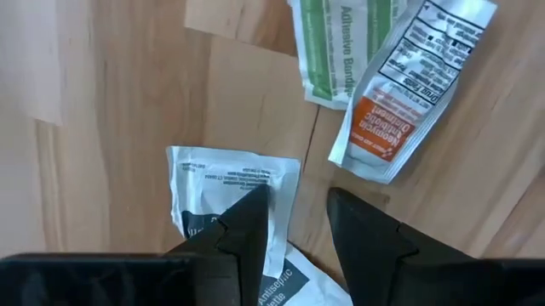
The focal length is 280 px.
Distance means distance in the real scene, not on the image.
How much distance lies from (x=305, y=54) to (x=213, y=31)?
2.9 centimetres

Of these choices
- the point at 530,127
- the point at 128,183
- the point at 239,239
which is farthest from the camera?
the point at 128,183

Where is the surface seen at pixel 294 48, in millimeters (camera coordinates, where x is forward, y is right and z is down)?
(83, 6, -32)

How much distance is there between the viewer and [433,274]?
1.84 inches

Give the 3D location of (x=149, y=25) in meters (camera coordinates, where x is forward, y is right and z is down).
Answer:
(0.084, -0.038, -0.040)

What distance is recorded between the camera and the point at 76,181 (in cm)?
10.7

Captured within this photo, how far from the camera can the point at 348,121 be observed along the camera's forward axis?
0.08 m

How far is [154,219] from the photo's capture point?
4.36 inches

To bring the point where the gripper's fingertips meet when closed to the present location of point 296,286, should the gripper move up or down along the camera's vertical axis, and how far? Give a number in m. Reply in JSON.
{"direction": "down", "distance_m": 0.035}

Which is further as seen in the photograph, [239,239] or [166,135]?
[166,135]

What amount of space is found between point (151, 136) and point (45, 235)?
7.3 cm

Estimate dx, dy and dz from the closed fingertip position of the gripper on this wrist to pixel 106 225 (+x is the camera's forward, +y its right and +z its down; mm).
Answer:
(4, -80, 10)

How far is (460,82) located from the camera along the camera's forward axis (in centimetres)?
8.2

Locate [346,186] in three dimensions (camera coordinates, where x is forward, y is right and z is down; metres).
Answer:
(0.098, 0.026, 0.011)

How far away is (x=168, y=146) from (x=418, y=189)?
9.0 cm

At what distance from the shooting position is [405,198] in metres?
0.10

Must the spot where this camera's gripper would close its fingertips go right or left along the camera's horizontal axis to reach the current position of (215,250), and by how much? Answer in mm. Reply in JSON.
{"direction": "left", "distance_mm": 23}

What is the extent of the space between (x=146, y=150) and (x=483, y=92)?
0.11 m

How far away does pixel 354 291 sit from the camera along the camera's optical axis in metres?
0.08

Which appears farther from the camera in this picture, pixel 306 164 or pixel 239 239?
pixel 306 164

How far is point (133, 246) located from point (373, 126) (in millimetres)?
107

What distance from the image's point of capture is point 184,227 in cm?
10.8

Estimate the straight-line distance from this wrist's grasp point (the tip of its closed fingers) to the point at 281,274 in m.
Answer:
0.03

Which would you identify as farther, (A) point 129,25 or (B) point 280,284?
(B) point 280,284

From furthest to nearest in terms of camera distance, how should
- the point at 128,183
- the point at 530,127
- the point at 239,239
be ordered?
the point at 128,183
the point at 530,127
the point at 239,239

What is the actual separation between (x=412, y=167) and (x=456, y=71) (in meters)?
0.03

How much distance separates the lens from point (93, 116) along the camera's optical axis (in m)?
0.10
